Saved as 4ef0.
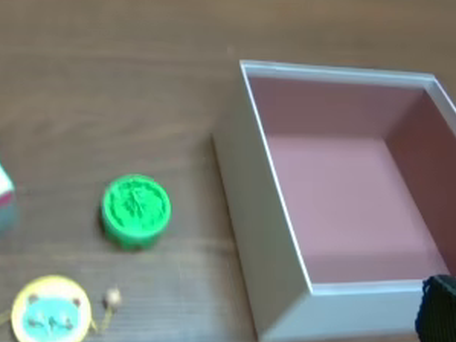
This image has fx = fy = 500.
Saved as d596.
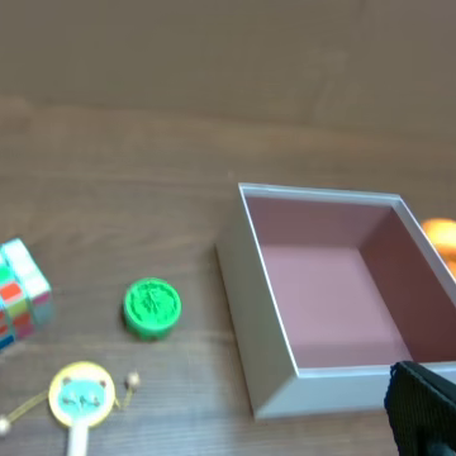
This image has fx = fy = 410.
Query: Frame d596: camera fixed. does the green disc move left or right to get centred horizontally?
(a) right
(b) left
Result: (a)
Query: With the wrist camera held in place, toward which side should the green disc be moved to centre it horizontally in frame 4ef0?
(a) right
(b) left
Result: (a)
